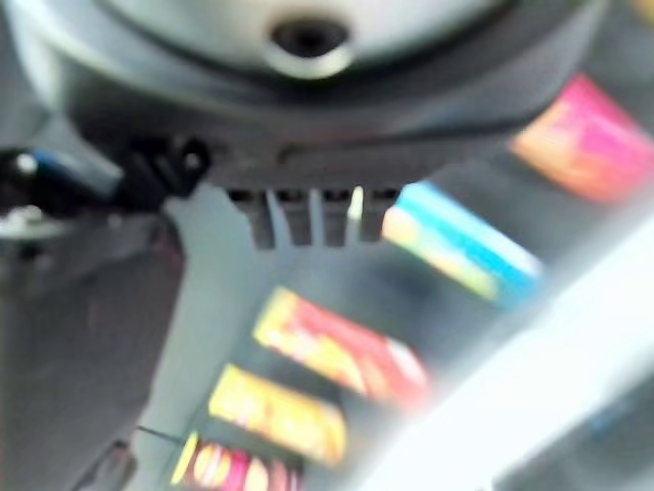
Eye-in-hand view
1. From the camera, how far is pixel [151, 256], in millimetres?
70 mm or so.
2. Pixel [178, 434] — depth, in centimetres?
Approximately 55.4 cm.
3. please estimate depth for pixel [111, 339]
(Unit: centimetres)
Roughly 7.0 cm.
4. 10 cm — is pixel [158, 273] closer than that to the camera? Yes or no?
Yes
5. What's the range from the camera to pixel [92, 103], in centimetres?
Somewhere near 4.9 cm.
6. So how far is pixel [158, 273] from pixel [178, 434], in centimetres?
Looks like 61.7 cm.
